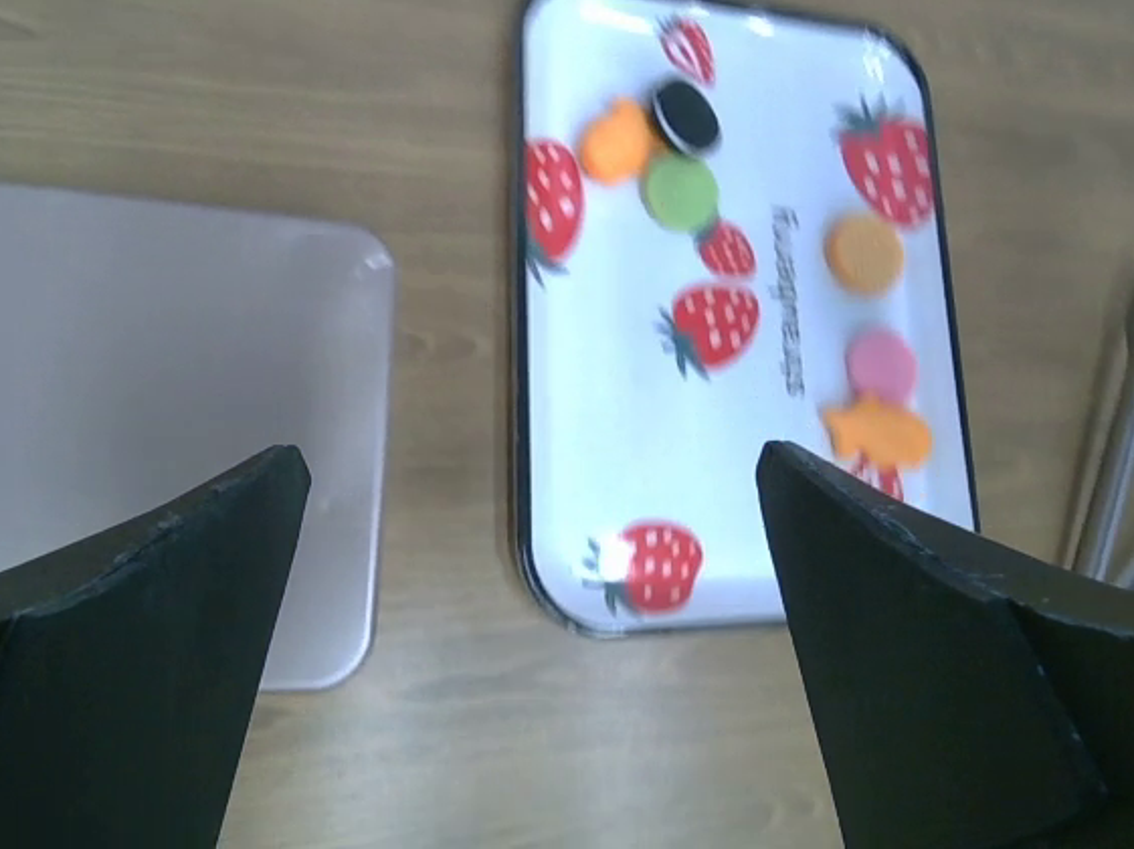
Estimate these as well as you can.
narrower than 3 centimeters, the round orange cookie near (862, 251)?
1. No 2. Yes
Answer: 1
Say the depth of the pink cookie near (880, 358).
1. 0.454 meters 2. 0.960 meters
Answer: 1
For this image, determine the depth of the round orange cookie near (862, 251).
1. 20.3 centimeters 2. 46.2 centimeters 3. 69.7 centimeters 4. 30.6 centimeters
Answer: 2
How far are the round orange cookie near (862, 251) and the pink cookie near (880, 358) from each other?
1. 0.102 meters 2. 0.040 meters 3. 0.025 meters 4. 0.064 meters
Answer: 4
